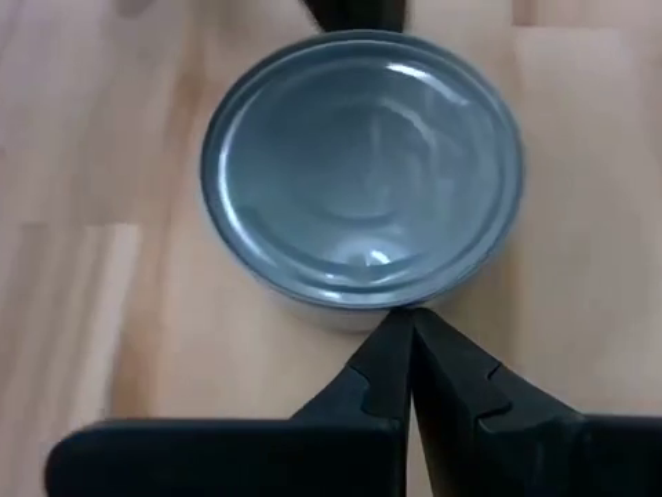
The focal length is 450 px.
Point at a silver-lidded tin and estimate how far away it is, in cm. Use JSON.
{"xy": [362, 158], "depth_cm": 12.8}
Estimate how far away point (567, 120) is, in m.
0.163
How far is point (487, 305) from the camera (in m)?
0.137
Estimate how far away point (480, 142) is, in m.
0.123
